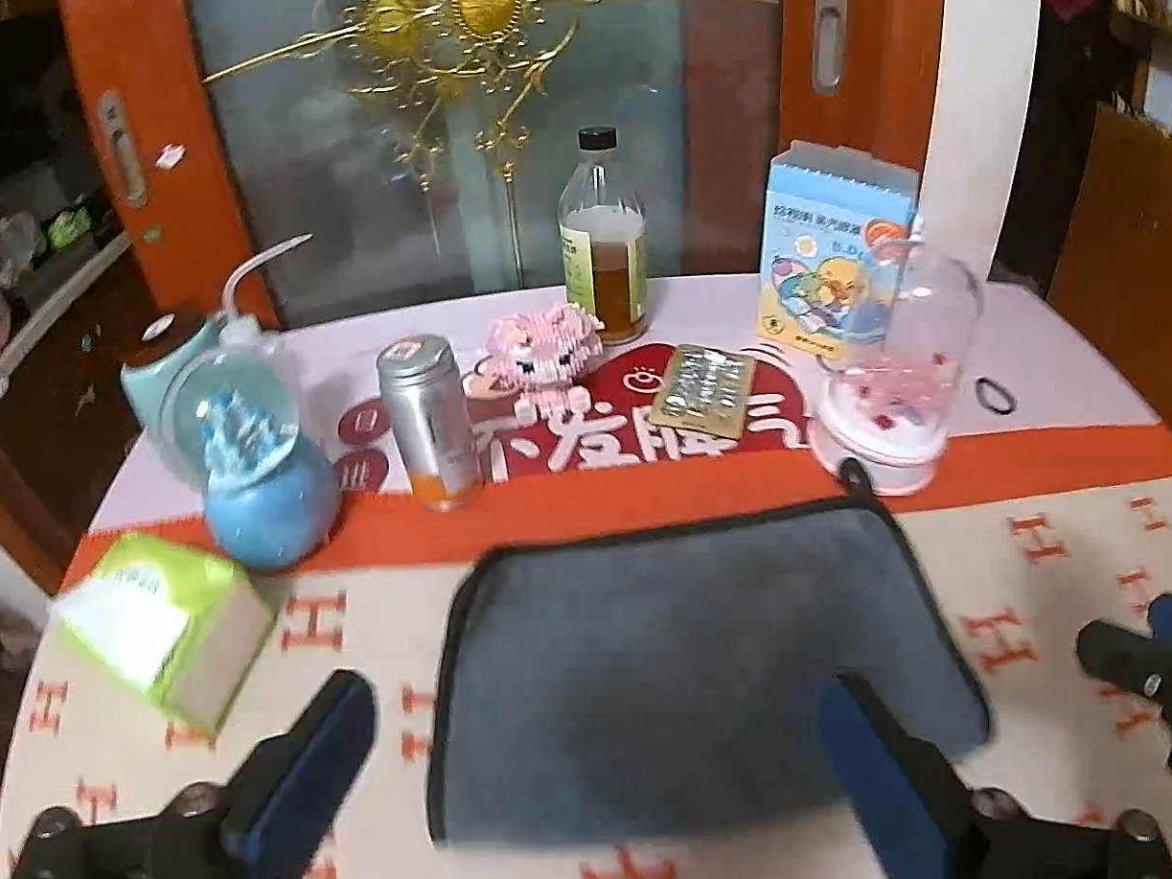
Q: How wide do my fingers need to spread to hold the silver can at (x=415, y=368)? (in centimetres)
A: approx. 5.0 cm
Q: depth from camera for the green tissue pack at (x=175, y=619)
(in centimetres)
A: approx. 27.8 cm
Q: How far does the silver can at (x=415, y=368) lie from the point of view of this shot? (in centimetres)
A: approx. 33.7 cm
